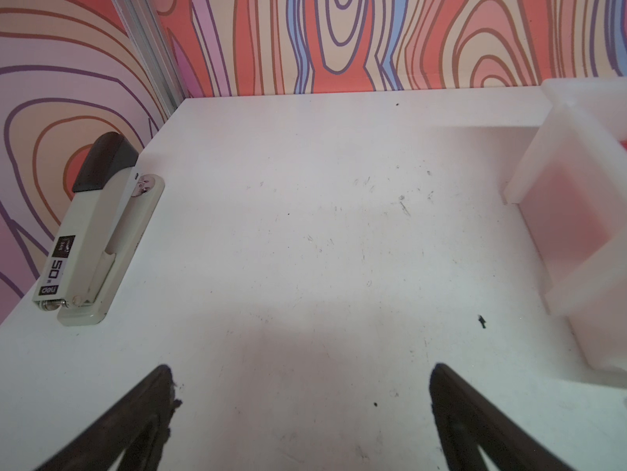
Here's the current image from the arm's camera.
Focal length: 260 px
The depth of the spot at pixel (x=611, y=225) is 14 cm.
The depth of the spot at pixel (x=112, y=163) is 21 cm.
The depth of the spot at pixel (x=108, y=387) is 16 cm.
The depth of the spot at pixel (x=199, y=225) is 24 cm.
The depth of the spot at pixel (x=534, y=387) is 15 cm.
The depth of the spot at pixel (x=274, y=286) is 20 cm.
